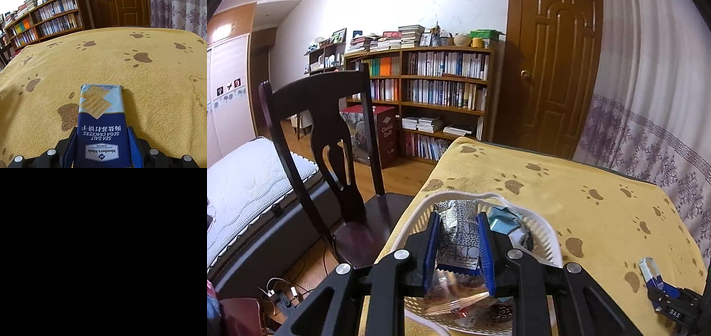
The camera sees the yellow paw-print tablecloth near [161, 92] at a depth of 157 millimetres.
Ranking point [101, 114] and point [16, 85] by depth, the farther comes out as point [16, 85].
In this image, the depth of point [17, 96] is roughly 211 millimetres.
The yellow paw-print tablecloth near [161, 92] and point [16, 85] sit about 323 millimetres from each other.
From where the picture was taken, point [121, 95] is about 142 millimetres away.
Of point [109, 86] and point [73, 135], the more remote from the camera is point [109, 86].
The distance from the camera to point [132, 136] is 93 millimetres.
